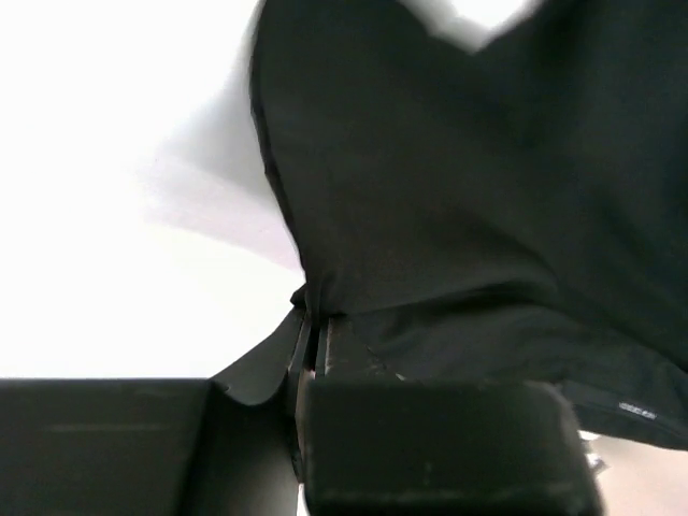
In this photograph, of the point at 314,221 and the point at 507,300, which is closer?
the point at 314,221

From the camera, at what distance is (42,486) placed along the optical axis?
0.097 ft

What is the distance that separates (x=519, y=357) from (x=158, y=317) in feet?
0.909

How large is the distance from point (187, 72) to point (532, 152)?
22.0 cm

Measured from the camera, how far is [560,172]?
280 millimetres

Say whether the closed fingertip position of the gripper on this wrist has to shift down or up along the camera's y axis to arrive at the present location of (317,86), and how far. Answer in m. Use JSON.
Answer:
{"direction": "up", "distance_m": 0.119}

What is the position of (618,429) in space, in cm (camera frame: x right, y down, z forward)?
(23.2, 13.7, 34.2)

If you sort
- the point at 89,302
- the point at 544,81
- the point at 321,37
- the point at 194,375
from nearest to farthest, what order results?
the point at 321,37
the point at 544,81
the point at 89,302
the point at 194,375

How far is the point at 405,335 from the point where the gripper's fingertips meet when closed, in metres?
0.156

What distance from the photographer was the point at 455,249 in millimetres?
283

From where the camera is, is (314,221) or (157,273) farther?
(157,273)

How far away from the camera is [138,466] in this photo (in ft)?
0.100

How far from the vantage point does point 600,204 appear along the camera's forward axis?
11.28 inches

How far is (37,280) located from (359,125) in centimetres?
23.4

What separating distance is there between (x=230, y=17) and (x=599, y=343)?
0.340 meters

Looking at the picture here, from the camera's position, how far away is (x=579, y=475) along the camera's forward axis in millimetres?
30

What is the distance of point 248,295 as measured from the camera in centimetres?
33.4

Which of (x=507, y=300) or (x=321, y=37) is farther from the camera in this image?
(x=507, y=300)

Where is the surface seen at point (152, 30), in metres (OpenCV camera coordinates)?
(-0.097, -0.123, 0.221)

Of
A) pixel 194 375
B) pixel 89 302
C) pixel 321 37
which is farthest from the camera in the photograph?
pixel 194 375

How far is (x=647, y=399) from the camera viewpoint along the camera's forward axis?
0.329 metres

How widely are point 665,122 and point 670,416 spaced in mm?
227

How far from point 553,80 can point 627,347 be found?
0.211 metres

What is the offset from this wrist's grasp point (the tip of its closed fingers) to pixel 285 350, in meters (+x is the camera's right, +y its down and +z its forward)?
(-0.006, 0.004, -0.053)

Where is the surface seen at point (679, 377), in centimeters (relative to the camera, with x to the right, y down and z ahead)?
(27.1, 9.1, 32.9)

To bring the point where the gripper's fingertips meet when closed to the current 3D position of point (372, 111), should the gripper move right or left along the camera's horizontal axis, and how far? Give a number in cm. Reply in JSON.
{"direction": "right", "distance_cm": 2.7}

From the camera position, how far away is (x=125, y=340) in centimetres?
32.4
